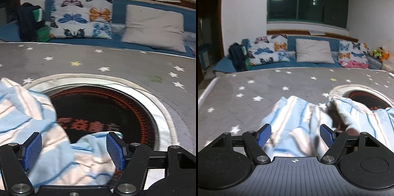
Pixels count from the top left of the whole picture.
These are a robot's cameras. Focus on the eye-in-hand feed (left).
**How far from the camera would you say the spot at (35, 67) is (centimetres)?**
42.9 cm.

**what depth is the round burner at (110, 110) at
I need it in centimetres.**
It's roughly 31.5 cm from the lens.

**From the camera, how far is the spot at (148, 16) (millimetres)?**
Around 1569 mm.

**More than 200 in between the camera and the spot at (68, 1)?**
no

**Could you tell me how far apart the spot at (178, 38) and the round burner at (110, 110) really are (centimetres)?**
roughly 151.8 cm

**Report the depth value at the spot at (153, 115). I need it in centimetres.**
Roughly 30.9 cm from the viewpoint.

